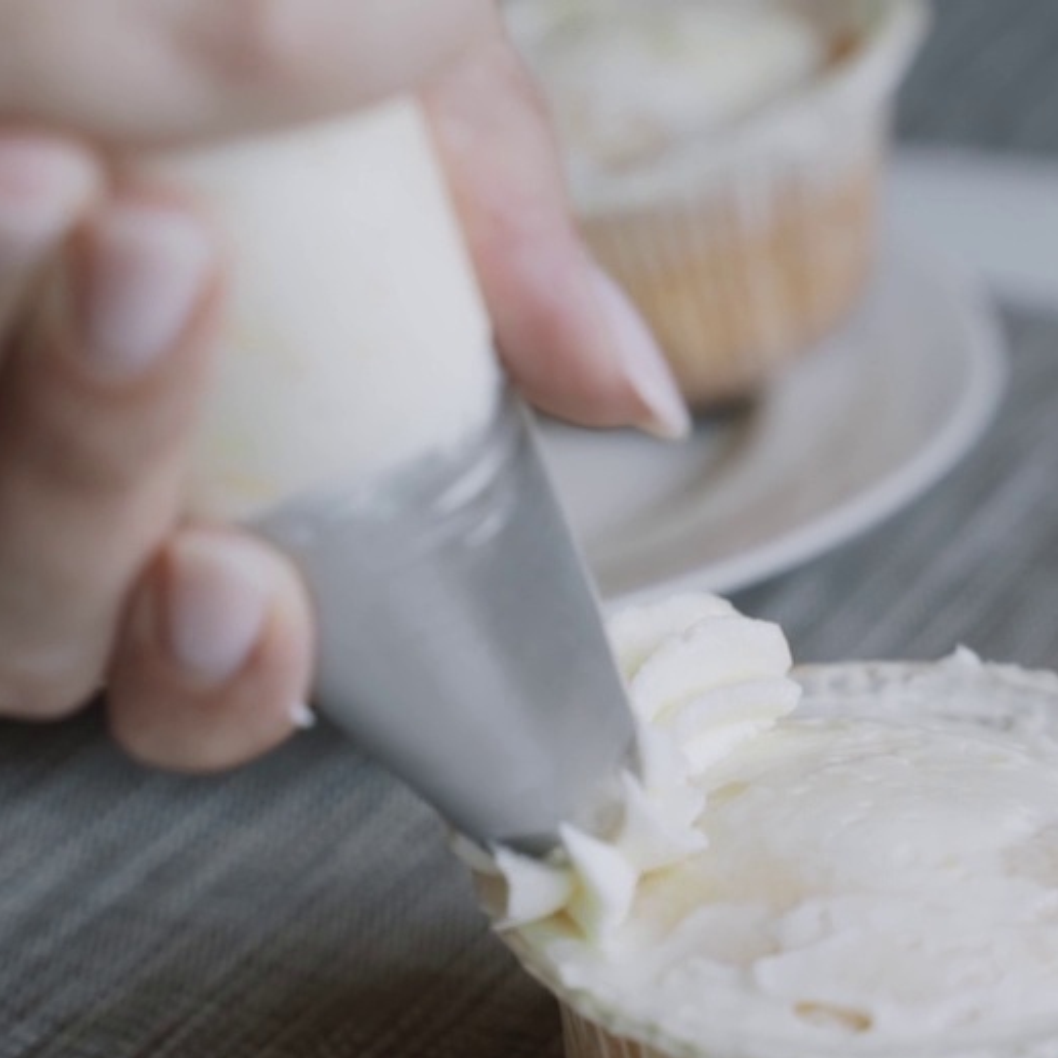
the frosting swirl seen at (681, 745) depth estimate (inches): 14.1
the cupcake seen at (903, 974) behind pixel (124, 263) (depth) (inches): 2.1
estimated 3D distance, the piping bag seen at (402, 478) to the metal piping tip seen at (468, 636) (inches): 0.7
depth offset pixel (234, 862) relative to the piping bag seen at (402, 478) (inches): 5.0
